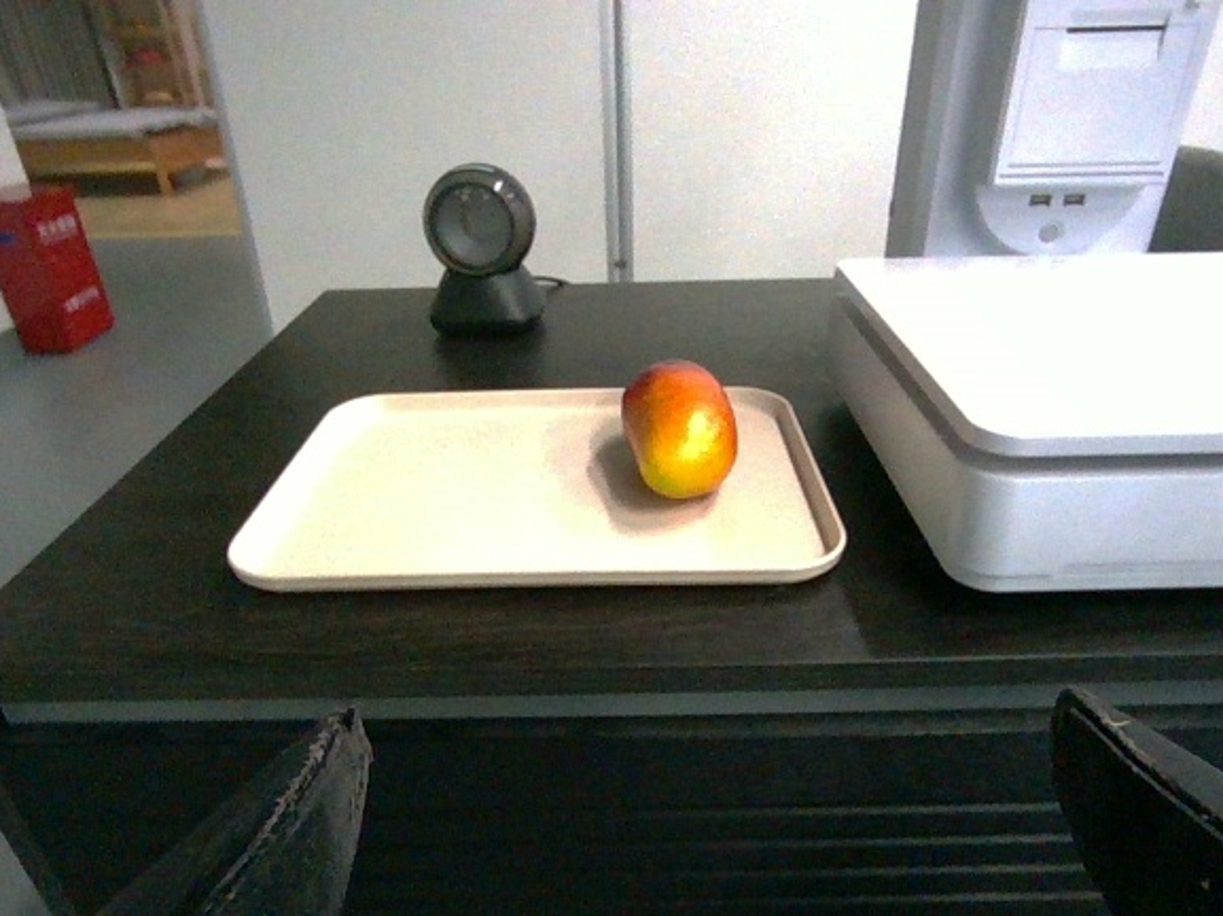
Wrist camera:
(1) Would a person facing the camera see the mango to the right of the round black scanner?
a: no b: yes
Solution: a
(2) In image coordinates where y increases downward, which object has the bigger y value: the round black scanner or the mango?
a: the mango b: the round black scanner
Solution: a
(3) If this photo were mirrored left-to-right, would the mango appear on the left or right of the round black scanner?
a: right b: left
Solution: b
